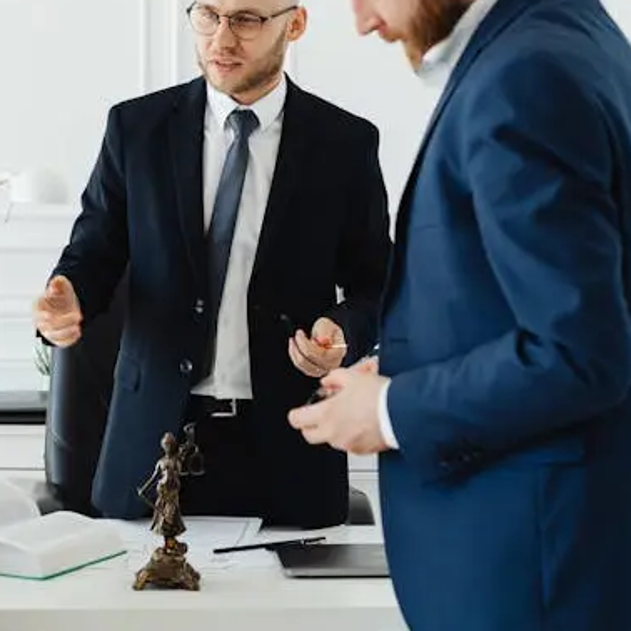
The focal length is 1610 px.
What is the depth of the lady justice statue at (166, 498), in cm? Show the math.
Opposite edges: (167, 433), (166, 590)
True size ≈ 23.2 cm
Size in the image = √((167 - 166)² + (590 - 433)²) = 157 px
Distance from the camera = focal length × true size / size in the image = 1610 × 23.2 / 157 = 237.9 cm
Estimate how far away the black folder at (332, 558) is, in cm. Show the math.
Opposite edges: (278, 560), (386, 559)
True size ≈ 16.5 cm
Size in the image = √((386 - 278)² + (560 - 559)²) = 108 px
Distance from the camera = focal length × true size / size in the image = 1610 × 16.5 / 108 = 246.0 cm
